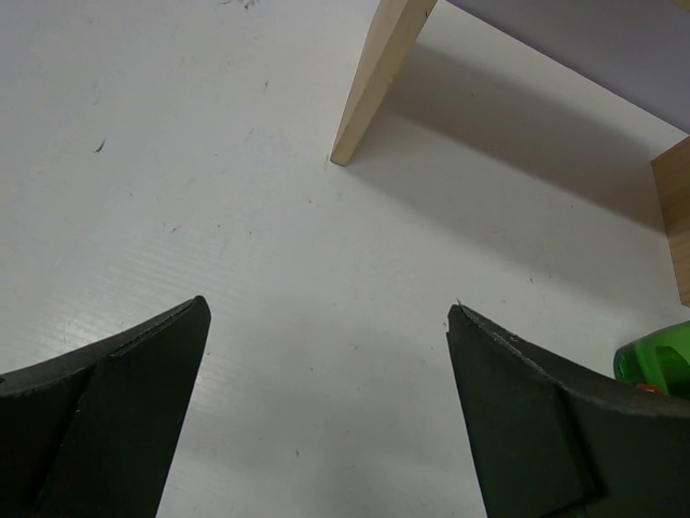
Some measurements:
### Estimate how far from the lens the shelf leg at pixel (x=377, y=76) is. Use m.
Approximately 0.270 metres.

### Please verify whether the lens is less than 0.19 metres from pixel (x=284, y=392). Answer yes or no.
no

